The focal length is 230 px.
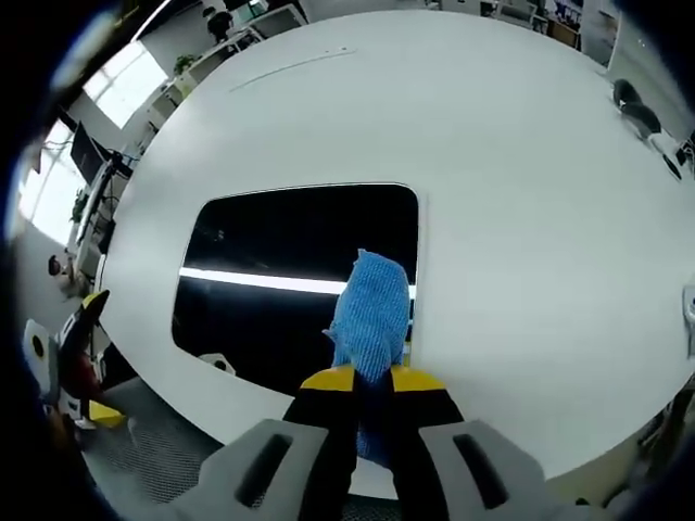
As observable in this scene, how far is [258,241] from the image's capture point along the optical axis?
17.1cm

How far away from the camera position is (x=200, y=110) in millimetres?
362

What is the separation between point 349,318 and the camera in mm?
110

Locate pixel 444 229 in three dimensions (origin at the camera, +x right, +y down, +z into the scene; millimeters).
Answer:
(57, -23, 148)

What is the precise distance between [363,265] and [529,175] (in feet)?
0.54

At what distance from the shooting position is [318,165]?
190mm

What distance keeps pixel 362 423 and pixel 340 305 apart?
0.203ft

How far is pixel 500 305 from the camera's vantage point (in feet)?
0.41

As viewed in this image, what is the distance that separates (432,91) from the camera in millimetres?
201

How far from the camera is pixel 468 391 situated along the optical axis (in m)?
0.11

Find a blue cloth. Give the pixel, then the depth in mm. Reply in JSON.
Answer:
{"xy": [371, 315], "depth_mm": 109}

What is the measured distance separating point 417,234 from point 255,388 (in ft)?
0.52

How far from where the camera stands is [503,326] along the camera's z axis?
121 mm

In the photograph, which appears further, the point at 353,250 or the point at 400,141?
the point at 400,141

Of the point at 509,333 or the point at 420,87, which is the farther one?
the point at 420,87

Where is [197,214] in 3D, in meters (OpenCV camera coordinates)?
(-0.191, -0.057, 0.213)

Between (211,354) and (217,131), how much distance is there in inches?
13.19

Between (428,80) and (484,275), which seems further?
(428,80)
